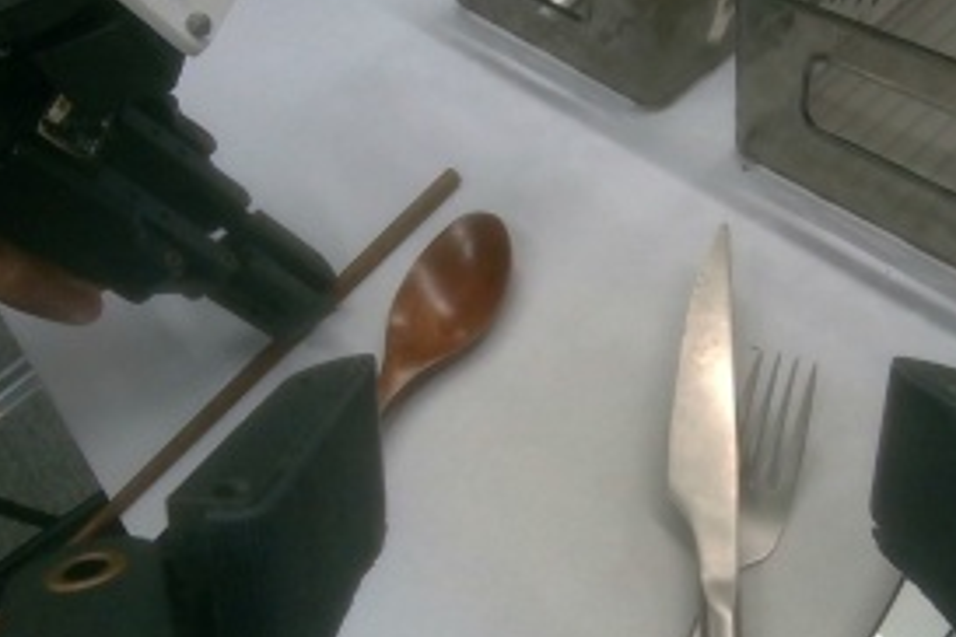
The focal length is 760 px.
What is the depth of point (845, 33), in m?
0.226
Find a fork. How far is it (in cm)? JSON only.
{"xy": [775, 421], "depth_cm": 24.3}
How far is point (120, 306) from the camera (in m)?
0.323
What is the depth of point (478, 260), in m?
0.278
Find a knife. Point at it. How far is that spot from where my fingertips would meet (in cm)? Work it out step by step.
Where the fingertips would meet: at (620, 394), depth ≈ 11.2 cm
Knife: at (702, 428), depth ≈ 22.8 cm
Forward = object depth - fingertip depth = 22.8 - 11.2 = 11.6 cm
Right of the fingertips ≈ 3.4 cm
Down from the fingertips ≈ 1.7 cm
Straight-line distance = √(forward² + right² + down²) = √(11.6² + 3.4² + 1.7²) = 12.2 cm
